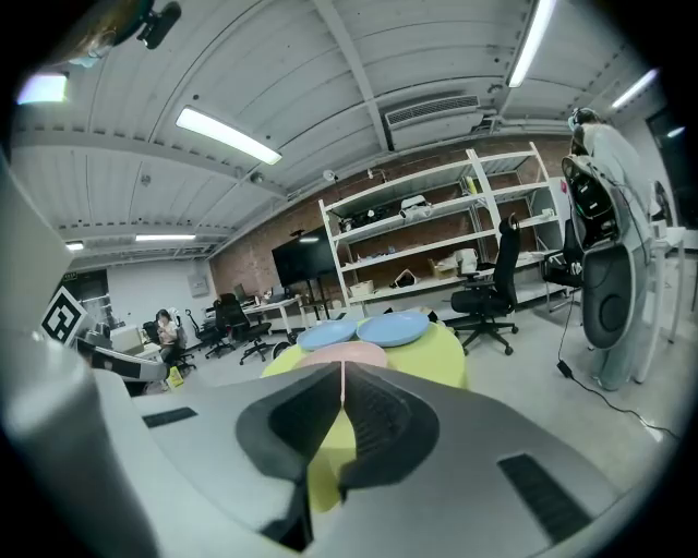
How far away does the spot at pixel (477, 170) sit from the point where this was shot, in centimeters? 130.8 centimeters
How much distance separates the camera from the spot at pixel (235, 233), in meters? 3.600 meters
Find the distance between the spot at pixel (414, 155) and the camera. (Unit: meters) 2.045 meters
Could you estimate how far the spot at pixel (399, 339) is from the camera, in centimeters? 42.9 centimeters
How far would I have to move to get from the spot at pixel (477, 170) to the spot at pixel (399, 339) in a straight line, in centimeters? 209.3 centimeters
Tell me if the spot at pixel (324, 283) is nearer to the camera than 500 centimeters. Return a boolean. true
